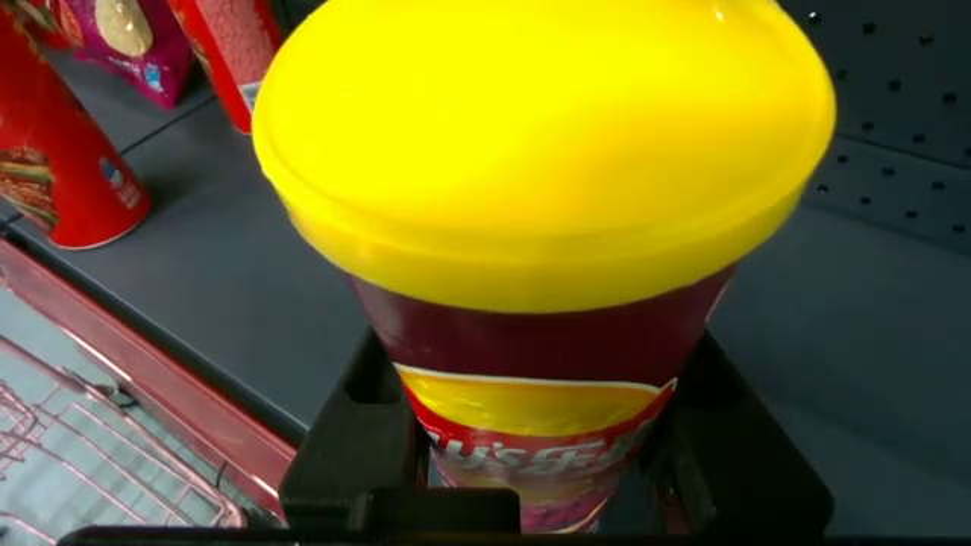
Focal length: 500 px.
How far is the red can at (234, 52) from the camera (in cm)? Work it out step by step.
True size ≈ 6.1 cm
Edge pixels: (203, 69), (280, 29)
Apparent size = √((280 − 203)² + (69 − 29)²) = 87 px
Distance = focal length × true size ÷ apparent size = 500 × 6.1 ÷ 87 = 35.1 cm
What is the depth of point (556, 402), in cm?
6.3
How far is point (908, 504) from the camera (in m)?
0.217
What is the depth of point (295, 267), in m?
0.309
